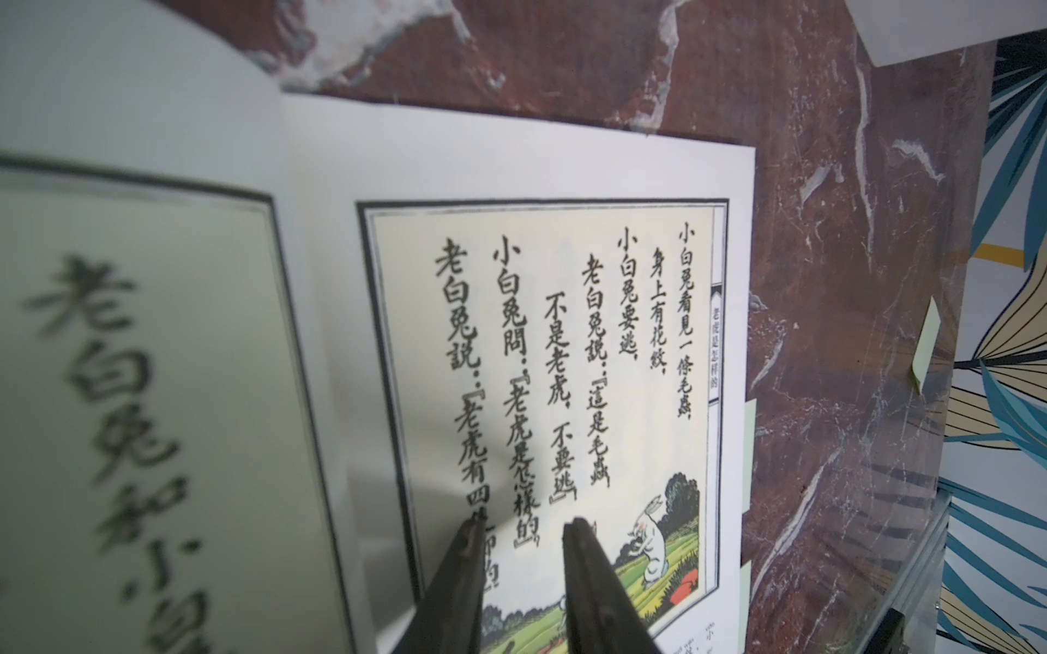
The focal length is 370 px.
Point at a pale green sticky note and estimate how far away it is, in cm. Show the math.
Pixel: (921, 359)
Edges: (916, 380), (936, 306)
Apparent size = sqrt((936 - 916)^2 + (380 - 306)^2) = 77 px
Physical size ≈ 6.9 cm
Depth = focal length * physical size / apparent size = 370 * 6.9 / 77 = 33.2 cm
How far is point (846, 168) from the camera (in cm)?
19.8
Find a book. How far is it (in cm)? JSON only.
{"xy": [354, 323], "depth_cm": 7.6}
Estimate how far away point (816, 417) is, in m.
0.22
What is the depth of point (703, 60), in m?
0.13
